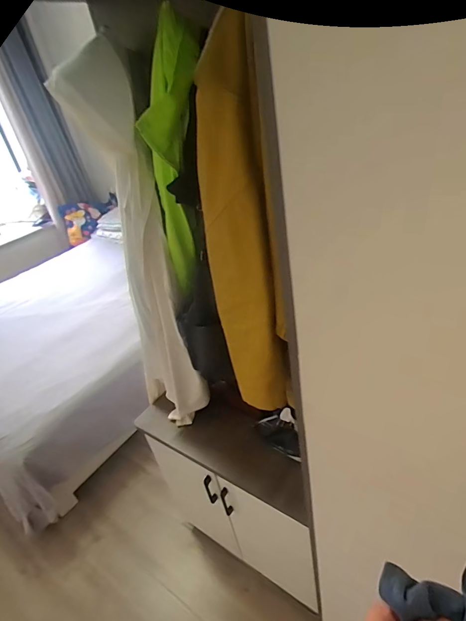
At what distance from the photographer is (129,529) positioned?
4.859ft

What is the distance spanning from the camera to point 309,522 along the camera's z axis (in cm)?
74.8

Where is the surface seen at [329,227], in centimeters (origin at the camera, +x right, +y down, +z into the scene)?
(16.7, -14.4, 62.3)

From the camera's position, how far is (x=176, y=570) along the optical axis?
4.550ft

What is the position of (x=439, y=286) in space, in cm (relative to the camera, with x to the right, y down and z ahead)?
(37.2, -4.4, 64.6)

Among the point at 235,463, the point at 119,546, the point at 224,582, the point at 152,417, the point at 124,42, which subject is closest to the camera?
the point at 124,42

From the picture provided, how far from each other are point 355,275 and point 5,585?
1754 mm

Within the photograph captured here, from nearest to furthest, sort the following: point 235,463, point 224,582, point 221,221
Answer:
point 221,221 → point 235,463 → point 224,582

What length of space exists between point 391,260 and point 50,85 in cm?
71.6

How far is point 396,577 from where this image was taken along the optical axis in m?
0.320

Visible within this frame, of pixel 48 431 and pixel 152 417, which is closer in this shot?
pixel 152 417

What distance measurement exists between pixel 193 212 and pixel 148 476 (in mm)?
1336

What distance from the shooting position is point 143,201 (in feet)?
2.430

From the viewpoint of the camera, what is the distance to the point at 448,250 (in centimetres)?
63.3

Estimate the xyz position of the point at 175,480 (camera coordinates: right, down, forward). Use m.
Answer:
(-0.244, 0.722, 1.520)

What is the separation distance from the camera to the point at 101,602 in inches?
52.45

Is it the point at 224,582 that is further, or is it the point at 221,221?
the point at 224,582

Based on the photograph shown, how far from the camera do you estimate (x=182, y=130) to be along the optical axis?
2.085 feet

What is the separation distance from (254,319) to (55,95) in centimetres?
56.6

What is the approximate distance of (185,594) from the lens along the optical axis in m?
1.344

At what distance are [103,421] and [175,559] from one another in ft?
2.005

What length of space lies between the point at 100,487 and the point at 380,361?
1.479 meters

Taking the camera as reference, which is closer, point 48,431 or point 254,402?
point 254,402
